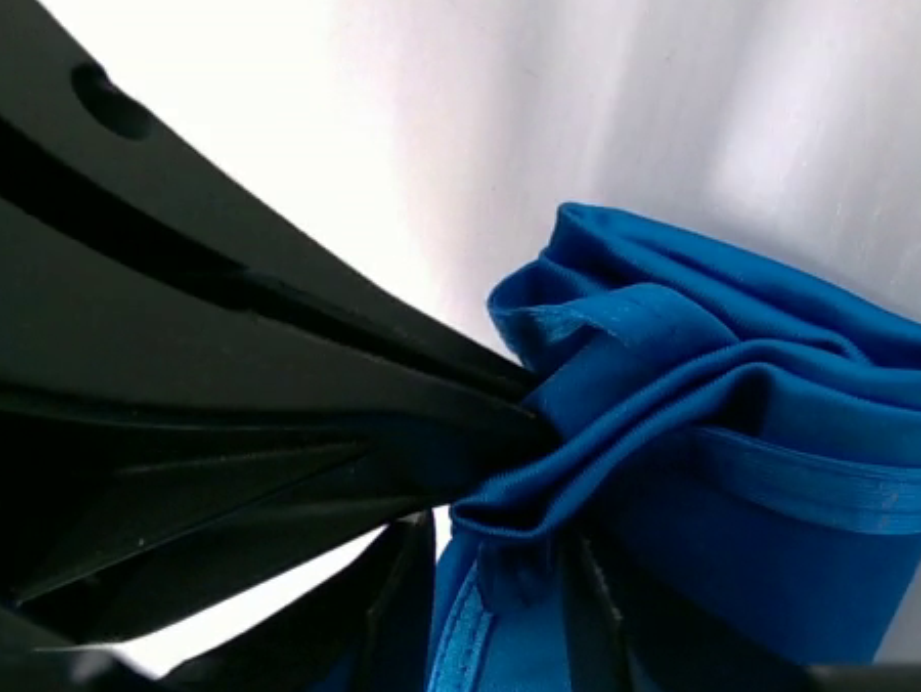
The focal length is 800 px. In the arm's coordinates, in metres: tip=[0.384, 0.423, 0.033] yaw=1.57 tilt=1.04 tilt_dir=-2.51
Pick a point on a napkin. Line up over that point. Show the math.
Napkin: pixel (770, 420)
Where the gripper would land: (493, 515)
Offset right in the image ≈ 0.057 m
Offset up in the image ≈ 0.023 m
Image right, in the arm's axes = (cos(yaw), sin(yaw)) = (cos(1.57), sin(1.57)) = (0.001, 1.000)
Image up, in the arm's axes = (-sin(yaw), cos(yaw)) = (-1.000, 0.001)
Move = offset right * image right + offset up * image up = 0.057 * (0.001, 1.000) + 0.023 * (-1.000, 0.001) = (-0.023, 0.057) m
Goal = tip + move = (0.384, 0.423) + (-0.023, 0.057) = (0.361, 0.480) m
Length of the move = sqrt((-0.023)^2 + 0.057^2) = 0.061 m
Lined up before moving (within 0.02 m)? 0.061 >= 0.02, so no
